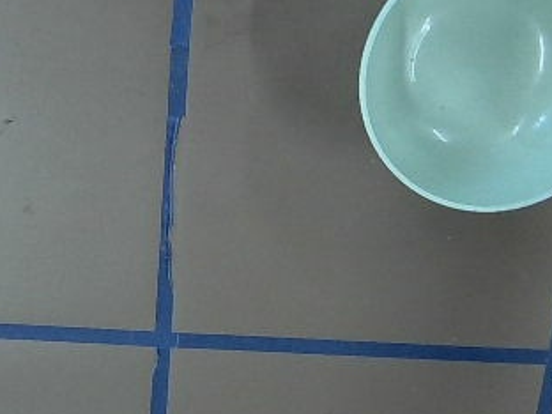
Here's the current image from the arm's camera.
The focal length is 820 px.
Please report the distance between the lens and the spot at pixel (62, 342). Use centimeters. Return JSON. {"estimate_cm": 49.8}
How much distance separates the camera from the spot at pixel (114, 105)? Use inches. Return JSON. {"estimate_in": 17.8}
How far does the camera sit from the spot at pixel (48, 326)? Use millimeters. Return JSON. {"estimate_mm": 493}
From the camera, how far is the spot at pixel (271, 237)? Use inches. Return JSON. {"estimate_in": 19.2}
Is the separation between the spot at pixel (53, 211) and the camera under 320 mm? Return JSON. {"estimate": false}
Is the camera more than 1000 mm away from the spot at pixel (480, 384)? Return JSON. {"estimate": false}
